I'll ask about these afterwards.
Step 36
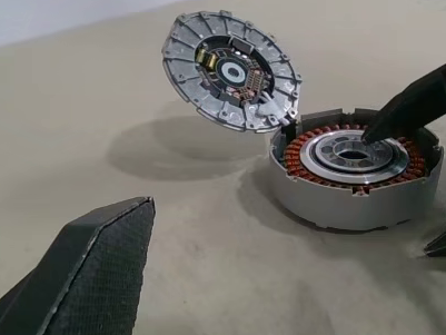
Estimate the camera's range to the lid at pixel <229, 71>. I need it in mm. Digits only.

270

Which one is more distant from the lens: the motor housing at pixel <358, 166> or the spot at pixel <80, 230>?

motor housing at pixel <358, 166>

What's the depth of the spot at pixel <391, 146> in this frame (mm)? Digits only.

235

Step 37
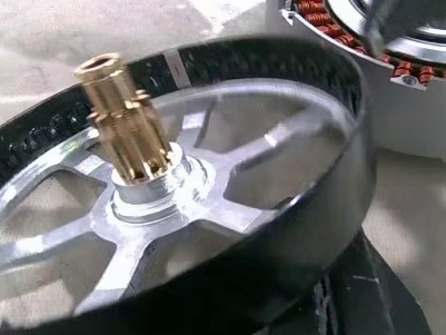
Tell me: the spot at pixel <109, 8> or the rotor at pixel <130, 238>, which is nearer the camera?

rotor at pixel <130, 238>

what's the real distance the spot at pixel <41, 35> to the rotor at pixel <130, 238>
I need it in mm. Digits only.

117

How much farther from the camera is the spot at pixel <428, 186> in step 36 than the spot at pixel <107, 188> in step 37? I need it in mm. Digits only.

107

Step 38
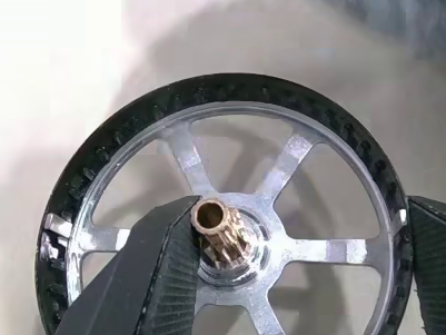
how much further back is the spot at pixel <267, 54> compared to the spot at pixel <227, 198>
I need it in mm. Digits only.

61

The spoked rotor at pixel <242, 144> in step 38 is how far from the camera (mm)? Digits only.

152

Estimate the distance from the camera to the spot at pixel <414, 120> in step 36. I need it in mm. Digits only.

228

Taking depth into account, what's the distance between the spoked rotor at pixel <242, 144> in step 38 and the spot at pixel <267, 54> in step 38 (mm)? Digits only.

42

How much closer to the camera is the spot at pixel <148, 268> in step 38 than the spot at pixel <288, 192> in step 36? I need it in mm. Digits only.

159

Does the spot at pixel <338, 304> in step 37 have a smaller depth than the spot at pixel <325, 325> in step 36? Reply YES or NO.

YES

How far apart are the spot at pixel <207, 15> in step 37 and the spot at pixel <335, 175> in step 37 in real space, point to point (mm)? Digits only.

129

